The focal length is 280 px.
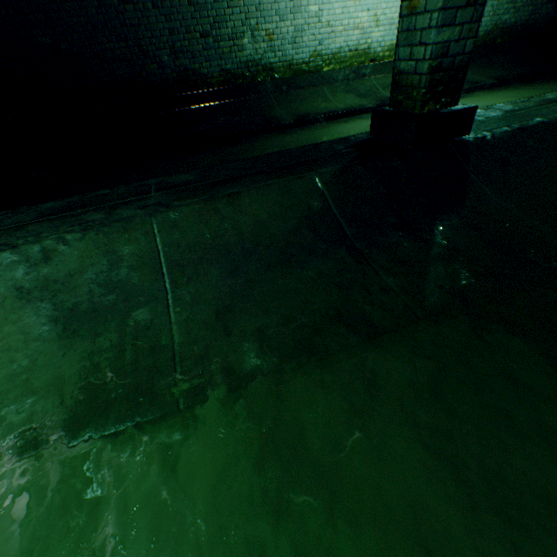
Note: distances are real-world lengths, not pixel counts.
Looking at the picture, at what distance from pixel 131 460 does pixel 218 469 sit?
0.39 metres

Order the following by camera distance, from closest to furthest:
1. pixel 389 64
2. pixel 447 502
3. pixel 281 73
pixel 447 502, pixel 281 73, pixel 389 64

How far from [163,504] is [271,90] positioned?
719cm

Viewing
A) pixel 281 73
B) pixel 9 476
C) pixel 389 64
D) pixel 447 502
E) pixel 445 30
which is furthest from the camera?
pixel 389 64

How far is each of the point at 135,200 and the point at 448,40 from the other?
8.80 feet

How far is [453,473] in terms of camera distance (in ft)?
3.43

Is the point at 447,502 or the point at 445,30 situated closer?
the point at 447,502

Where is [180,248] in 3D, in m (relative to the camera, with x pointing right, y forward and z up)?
(-0.66, 1.86, 0.20)

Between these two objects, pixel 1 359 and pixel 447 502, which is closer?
pixel 447 502

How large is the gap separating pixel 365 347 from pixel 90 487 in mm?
1342

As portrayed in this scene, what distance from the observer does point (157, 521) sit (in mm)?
1027

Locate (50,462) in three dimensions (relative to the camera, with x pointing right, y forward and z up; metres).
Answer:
(-0.93, 1.14, -0.75)

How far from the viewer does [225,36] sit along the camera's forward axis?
5480mm

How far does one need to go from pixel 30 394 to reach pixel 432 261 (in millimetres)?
2297

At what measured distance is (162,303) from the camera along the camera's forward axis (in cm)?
166

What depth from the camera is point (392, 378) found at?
1354 millimetres

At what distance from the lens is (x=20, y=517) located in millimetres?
1082

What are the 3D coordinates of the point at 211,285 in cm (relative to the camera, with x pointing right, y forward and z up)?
(-42, 173, -4)

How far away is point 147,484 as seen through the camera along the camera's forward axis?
3.68 feet

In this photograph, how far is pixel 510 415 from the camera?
117 centimetres

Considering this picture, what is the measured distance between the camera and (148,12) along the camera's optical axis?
4941 mm

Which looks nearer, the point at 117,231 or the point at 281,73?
the point at 117,231

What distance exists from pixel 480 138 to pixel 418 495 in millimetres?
2800
